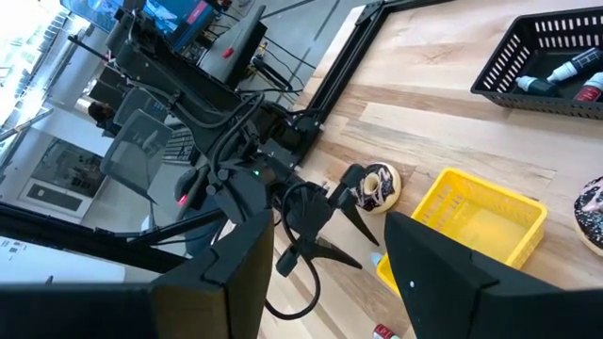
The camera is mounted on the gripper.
Measured sideways from the fingers, the position of the yellow basket near (x=484, y=216) is 20.5 cm to the right.
Measured at the fingertips, my distance to the chocolate doughnut near (x=375, y=192) is 36.8 cm.
Along the gripper's pointing direction, the yellow basket near (x=484, y=216) lies ahead of the fingertips by 22.2 cm.
